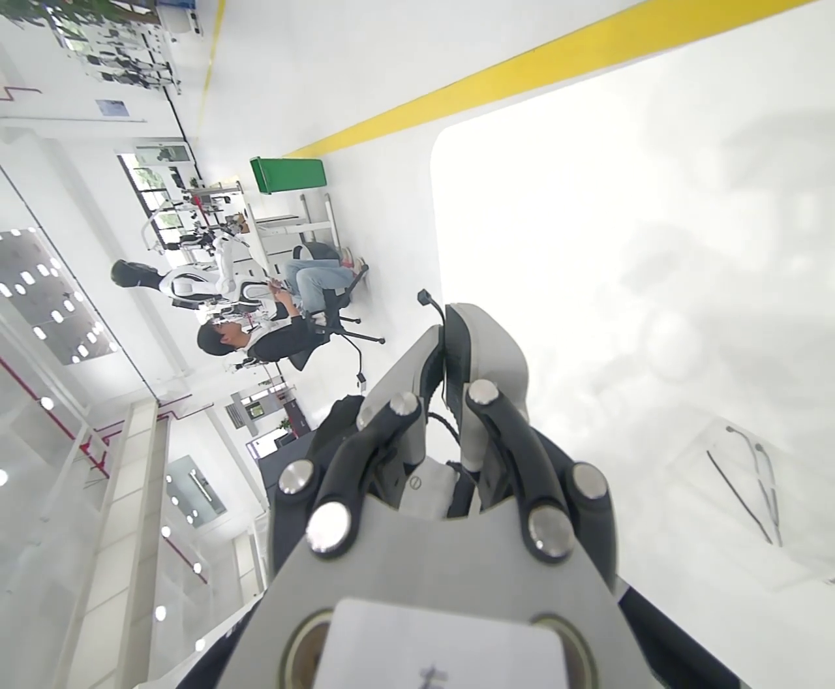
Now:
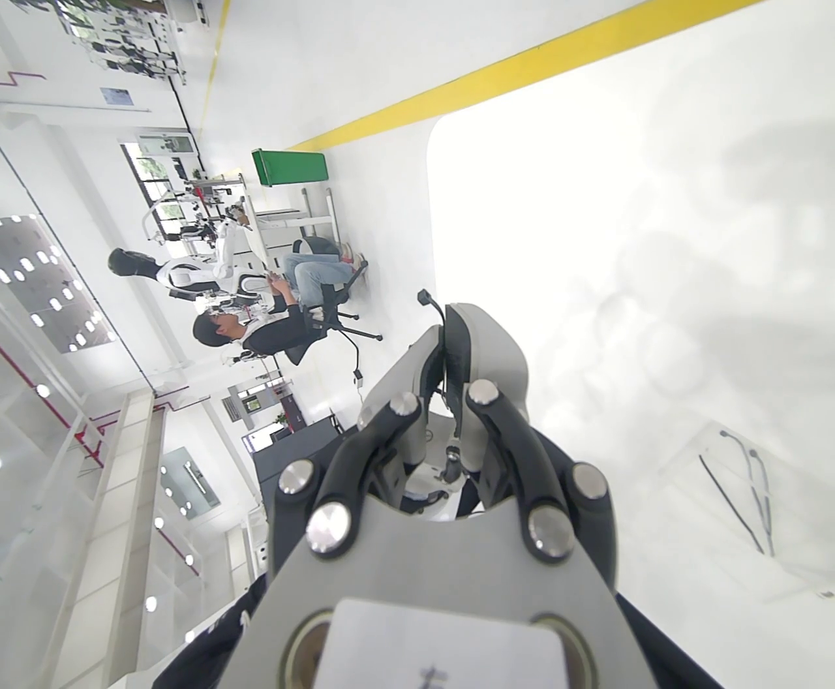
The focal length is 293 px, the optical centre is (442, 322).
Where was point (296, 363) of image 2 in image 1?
[300, 368]
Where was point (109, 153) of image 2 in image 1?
[107, 164]
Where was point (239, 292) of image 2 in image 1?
[240, 300]
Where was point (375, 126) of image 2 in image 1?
[371, 130]
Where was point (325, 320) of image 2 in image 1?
[328, 325]
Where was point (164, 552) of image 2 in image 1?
[171, 561]
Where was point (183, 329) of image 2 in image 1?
[185, 338]
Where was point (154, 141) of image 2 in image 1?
[151, 151]
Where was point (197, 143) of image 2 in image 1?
[193, 152]
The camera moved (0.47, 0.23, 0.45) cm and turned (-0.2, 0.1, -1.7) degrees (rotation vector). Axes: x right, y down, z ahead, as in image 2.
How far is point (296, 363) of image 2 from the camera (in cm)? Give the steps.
In image 1: (300, 368)
Lens distortion: small
Corrected for the turn = (300, 368) rotated by (0.2, -0.1, 1.7) degrees = (298, 363)
Parallax in x = 298 - 296 = 2 px, too small to triangulate
Depth: about 225.7 cm
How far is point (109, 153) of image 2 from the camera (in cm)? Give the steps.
In image 1: (107, 164)
Lens distortion: small
Corrected for the turn = (107, 164) rotated by (0.2, -0.1, 1.7) degrees = (110, 152)
Parallax in x = 110 - 109 = 1 px, too small to triangulate
Depth: about 458.1 cm
